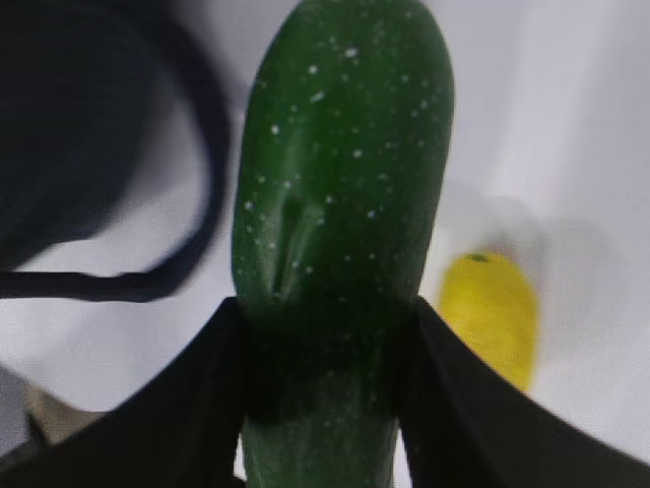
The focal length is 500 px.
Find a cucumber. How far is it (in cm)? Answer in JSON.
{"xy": [339, 183], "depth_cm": 9.0}
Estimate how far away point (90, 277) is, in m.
0.352
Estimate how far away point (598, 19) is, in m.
0.202
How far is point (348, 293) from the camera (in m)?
0.096
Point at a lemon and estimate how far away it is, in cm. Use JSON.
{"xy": [490, 311], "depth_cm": 20.8}
